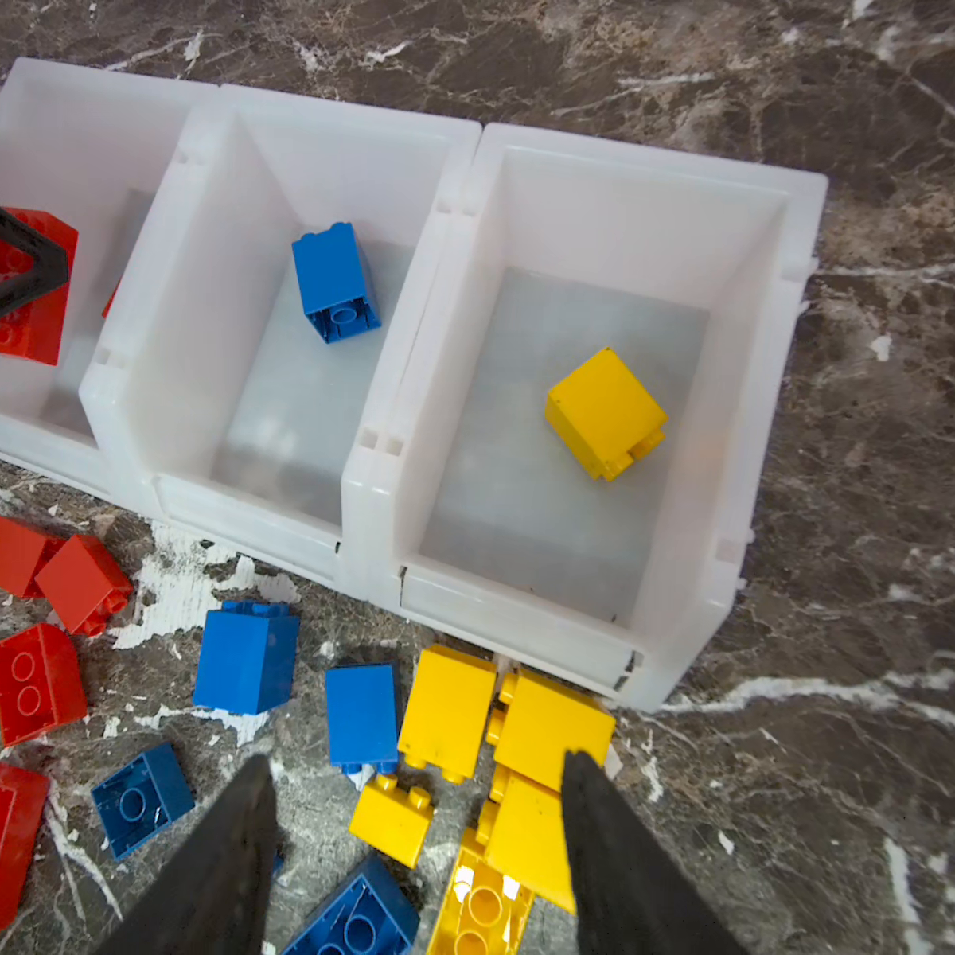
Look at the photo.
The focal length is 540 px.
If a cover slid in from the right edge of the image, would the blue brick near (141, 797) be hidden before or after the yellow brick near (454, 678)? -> After.
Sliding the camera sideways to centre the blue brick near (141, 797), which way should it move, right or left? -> Left.
